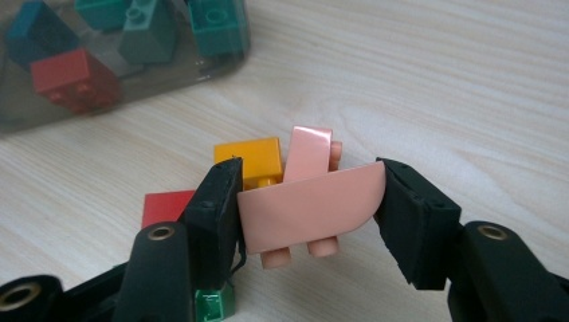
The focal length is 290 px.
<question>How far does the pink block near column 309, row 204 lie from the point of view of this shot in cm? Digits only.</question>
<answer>8.5</answer>
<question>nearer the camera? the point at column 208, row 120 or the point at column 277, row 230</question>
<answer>point at column 277, row 230</answer>
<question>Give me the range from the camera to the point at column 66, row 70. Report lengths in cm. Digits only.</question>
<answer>15.7</answer>
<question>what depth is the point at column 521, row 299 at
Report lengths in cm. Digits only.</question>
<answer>4.9</answer>
